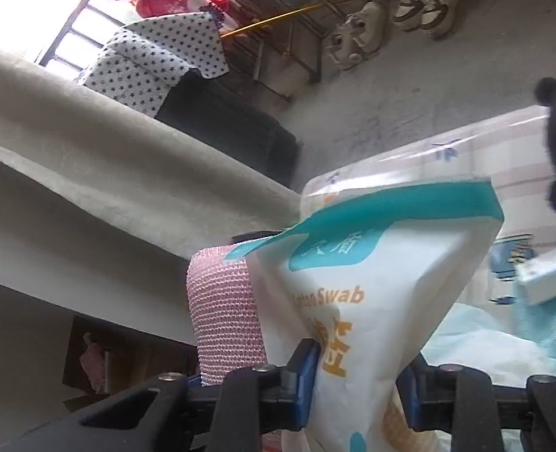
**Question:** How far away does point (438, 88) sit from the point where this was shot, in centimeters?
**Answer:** Around 118.3 cm

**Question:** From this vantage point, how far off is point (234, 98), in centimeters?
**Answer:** Around 144.2 cm

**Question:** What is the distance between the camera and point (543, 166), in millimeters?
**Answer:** Around 403 mm

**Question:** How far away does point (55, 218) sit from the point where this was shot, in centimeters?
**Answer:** Around 96.2 cm

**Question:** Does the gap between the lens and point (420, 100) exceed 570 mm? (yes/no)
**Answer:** Yes

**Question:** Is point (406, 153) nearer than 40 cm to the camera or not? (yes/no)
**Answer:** No

